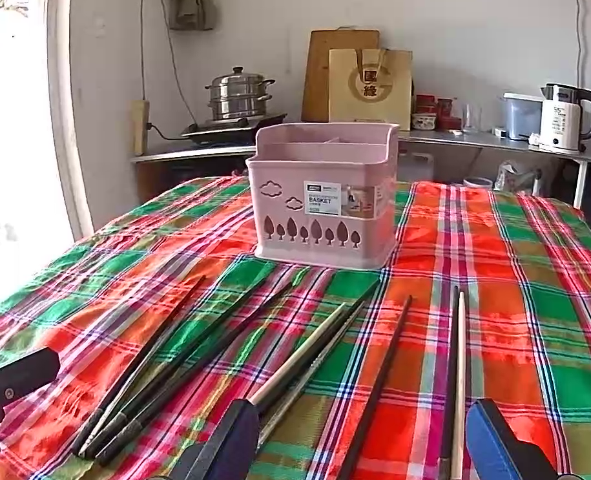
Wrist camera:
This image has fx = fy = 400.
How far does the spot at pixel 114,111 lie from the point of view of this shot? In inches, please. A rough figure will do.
Estimated at 57 inches.
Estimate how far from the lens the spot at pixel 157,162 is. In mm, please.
It's 1713 millimetres away.
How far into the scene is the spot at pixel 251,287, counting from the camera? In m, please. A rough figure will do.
I'd say 0.38 metres.
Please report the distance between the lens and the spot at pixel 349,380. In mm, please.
That's 249 millimetres.
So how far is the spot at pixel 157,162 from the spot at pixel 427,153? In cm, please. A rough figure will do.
roughly 117 centimetres
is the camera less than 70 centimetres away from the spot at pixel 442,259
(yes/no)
Yes
